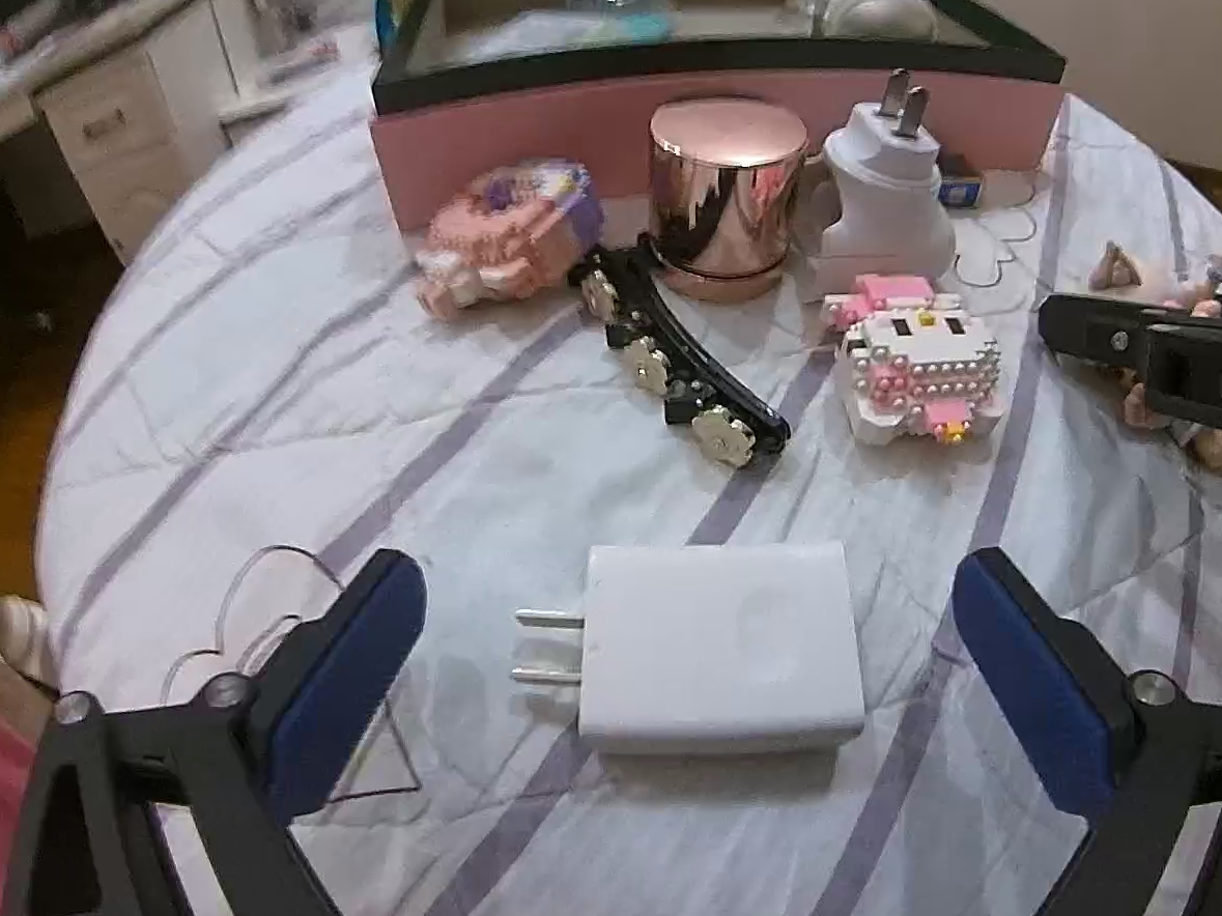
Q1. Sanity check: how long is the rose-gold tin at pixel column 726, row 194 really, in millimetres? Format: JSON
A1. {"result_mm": 63}

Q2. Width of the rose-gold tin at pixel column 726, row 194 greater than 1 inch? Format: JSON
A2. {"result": true}

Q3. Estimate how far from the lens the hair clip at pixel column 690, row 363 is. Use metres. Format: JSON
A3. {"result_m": 0.161}

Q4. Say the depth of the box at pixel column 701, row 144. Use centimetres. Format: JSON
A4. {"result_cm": 16.6}

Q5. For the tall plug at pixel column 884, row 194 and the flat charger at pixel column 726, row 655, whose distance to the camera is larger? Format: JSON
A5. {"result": "tall plug"}

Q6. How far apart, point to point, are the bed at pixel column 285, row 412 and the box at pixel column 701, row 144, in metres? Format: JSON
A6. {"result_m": 0.139}

